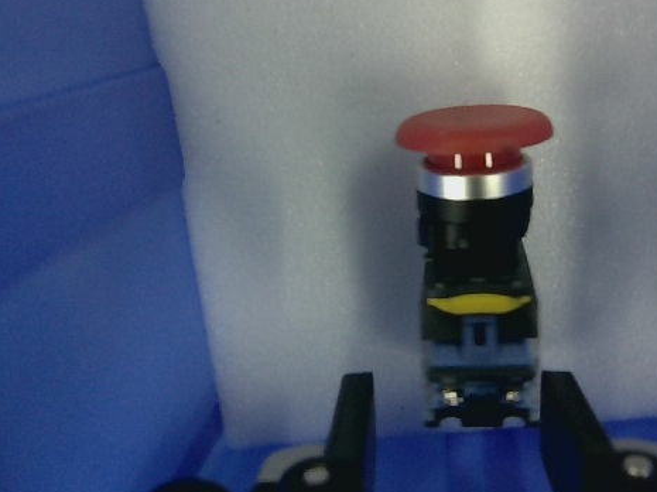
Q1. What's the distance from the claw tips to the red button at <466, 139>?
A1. around 0.066 m

